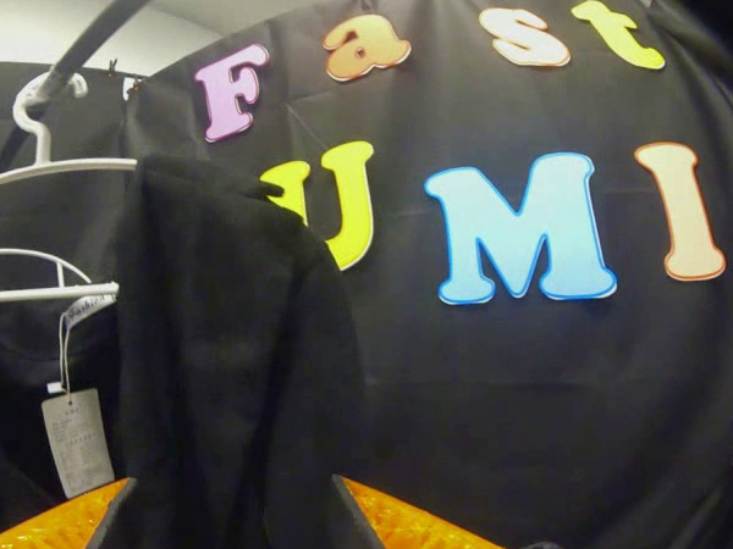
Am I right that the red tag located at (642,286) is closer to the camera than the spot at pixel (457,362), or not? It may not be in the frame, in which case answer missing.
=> missing
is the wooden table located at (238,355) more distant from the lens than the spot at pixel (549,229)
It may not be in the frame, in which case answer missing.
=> missing
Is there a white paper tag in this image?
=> Yes
